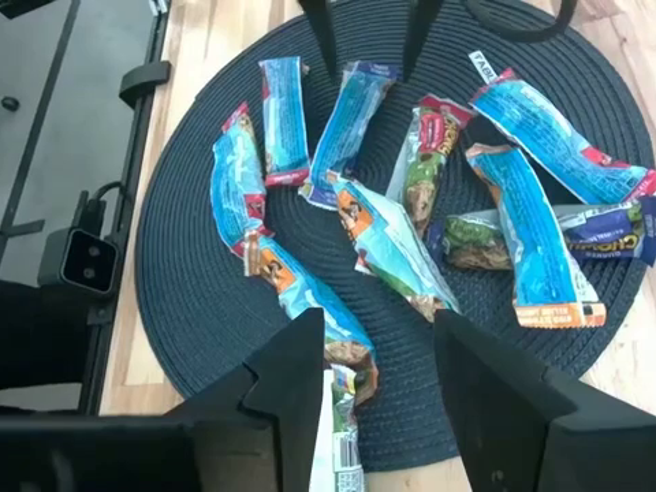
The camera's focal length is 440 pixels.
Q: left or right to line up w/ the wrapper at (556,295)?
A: Right
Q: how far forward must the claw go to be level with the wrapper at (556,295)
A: 9.1 centimeters
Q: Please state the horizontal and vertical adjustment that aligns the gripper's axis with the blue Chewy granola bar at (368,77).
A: Right 1.2 centimeters; up 6.0 centimeters
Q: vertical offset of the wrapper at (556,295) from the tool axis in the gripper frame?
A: Down 3.8 centimeters
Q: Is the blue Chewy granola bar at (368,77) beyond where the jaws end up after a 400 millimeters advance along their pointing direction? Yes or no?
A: No
